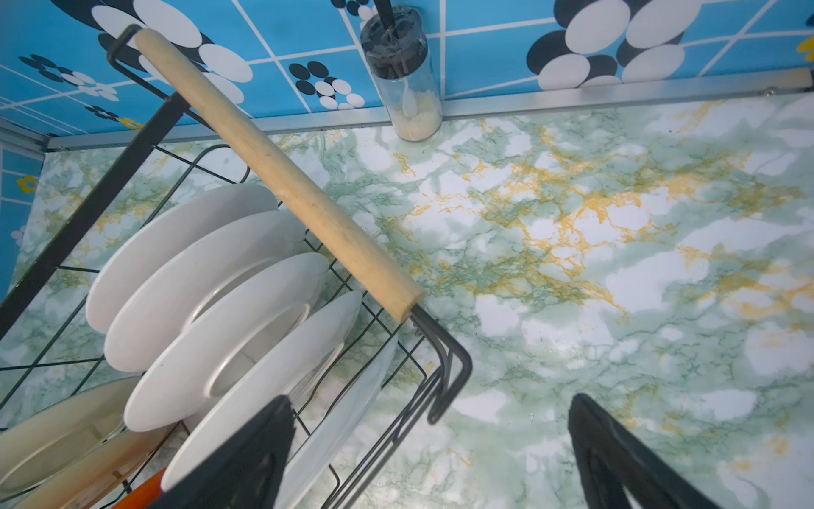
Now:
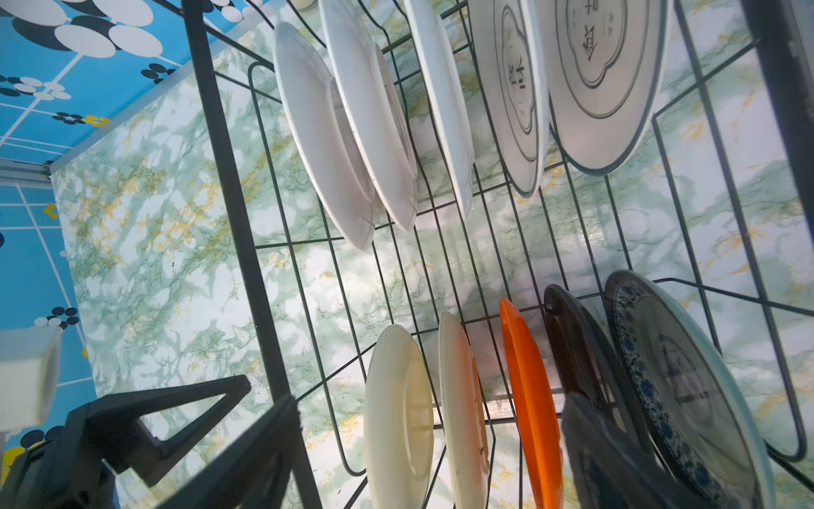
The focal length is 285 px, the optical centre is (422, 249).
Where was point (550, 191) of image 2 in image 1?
hidden
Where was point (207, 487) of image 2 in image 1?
on the gripper
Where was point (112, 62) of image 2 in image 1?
hidden
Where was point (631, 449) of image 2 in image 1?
on the gripper
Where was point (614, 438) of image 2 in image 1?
on the gripper
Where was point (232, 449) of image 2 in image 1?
on the gripper
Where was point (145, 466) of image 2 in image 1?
moved
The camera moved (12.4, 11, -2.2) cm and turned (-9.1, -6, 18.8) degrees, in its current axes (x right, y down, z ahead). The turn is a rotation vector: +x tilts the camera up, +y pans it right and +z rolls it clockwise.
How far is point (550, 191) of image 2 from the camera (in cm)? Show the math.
Same point in image 1: hidden, so can't triangulate
Estimated depth ≈ 27.9 cm
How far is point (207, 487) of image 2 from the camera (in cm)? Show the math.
Same point in image 1: it moves with the camera, so can't triangulate
Estimated depth ≈ 6.5 cm
